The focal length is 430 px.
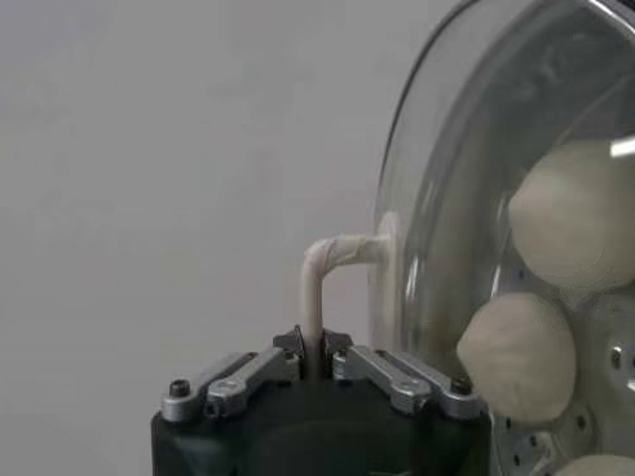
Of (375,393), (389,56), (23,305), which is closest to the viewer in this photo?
(375,393)

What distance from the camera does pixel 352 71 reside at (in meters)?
0.575

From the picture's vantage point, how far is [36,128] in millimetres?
499

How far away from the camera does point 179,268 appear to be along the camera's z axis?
1.669 feet

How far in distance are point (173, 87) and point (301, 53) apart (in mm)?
176

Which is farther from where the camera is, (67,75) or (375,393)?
(67,75)

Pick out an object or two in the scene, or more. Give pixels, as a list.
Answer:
- handle (322, 270)
- glass (439, 208)

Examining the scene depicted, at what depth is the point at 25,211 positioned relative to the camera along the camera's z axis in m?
0.484

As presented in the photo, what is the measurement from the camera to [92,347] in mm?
481

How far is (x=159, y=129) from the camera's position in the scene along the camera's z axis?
0.525 meters

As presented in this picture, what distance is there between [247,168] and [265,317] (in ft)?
0.615

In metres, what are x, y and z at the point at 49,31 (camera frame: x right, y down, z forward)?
(-0.346, -0.267, 0.521)

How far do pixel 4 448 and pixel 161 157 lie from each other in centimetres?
38.2

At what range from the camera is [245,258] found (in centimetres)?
52.2

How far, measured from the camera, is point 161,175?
1.700ft

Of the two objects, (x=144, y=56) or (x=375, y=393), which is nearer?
(x=375, y=393)

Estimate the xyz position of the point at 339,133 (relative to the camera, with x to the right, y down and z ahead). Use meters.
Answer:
(0.027, -0.135, 0.559)

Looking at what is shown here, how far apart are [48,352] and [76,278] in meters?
0.091
